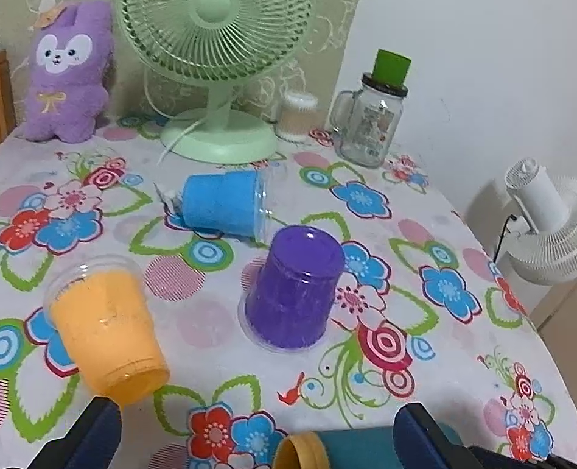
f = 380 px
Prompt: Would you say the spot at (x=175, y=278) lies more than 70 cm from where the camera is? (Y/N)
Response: N

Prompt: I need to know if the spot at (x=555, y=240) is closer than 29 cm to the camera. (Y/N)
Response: N

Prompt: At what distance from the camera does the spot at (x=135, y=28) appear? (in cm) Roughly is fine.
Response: Approx. 35 cm

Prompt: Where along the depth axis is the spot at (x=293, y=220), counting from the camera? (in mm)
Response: Approx. 426 mm

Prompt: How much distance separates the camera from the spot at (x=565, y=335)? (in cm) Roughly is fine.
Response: Approx. 105 cm

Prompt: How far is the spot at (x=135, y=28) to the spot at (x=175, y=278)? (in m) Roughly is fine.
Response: Approx. 0.29 m

